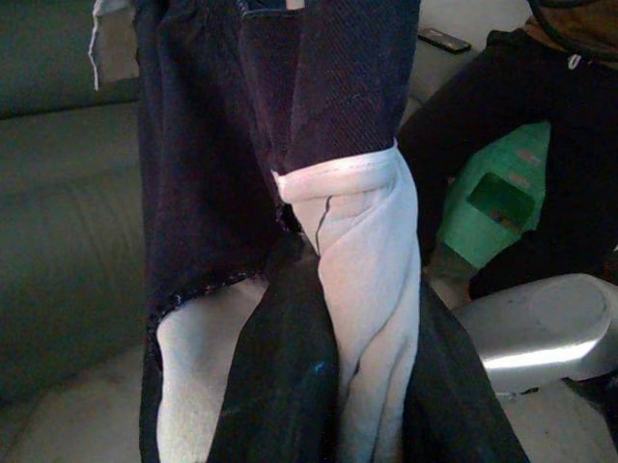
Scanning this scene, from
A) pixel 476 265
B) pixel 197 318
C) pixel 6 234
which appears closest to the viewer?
pixel 197 318

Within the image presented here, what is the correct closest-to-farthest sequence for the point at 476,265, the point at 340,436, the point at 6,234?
the point at 340,436 < the point at 6,234 < the point at 476,265

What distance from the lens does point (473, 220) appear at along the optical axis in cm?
90.1

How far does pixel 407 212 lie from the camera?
0.205ft

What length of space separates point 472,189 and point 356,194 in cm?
91.8

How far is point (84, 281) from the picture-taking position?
601 millimetres

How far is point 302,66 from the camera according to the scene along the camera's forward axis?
2.54 inches

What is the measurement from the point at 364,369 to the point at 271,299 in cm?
2.0

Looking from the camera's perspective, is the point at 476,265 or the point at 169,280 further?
the point at 476,265

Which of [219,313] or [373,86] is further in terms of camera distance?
[219,313]

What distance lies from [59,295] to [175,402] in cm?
61.0

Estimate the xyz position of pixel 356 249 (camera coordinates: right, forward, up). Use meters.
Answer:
(0.007, 0.060, -0.003)

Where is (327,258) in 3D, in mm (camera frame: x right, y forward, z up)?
(3, 63, -5)

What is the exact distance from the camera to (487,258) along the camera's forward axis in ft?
2.953

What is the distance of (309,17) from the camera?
63mm

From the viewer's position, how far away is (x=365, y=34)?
0.197 ft

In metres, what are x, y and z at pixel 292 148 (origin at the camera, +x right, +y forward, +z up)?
(-0.003, 0.068, 0.014)

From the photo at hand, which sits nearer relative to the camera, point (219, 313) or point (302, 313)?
point (302, 313)

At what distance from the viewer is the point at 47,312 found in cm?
58.7

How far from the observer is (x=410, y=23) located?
6.3 centimetres

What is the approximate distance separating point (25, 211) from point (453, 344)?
70.6cm

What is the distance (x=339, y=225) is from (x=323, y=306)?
0.045ft
